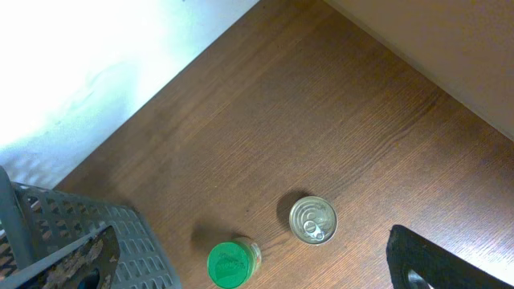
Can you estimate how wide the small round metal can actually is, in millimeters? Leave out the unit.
73

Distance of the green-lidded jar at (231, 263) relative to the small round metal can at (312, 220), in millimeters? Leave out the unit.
142

